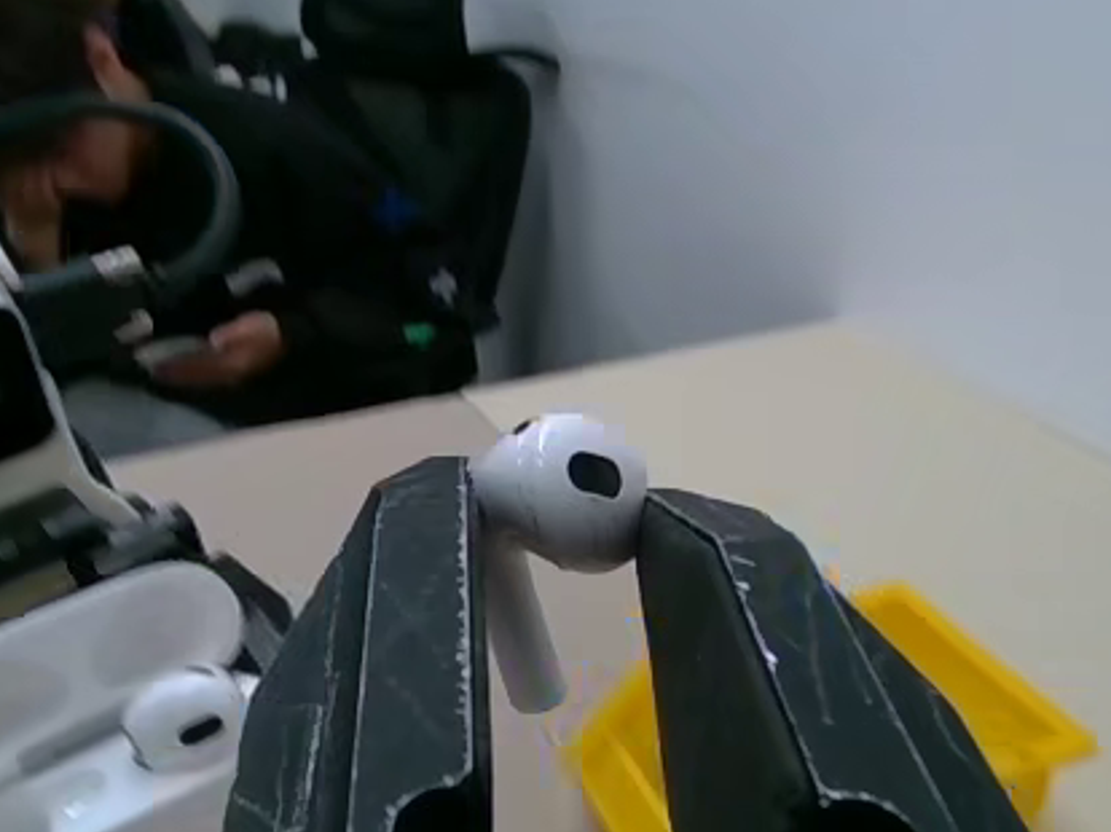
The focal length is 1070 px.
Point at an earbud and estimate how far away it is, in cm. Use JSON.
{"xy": [183, 720], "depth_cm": 15.5}
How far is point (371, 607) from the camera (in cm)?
7.0
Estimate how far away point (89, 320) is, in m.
0.223
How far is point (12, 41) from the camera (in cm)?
90.9
